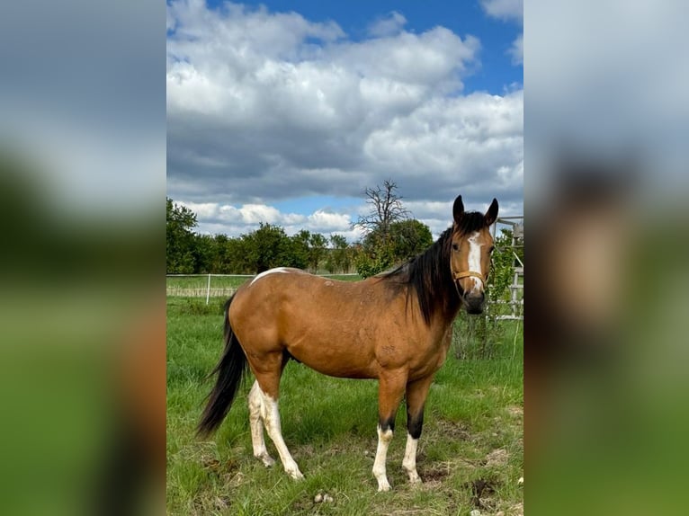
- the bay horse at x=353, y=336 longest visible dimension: 2.12 m
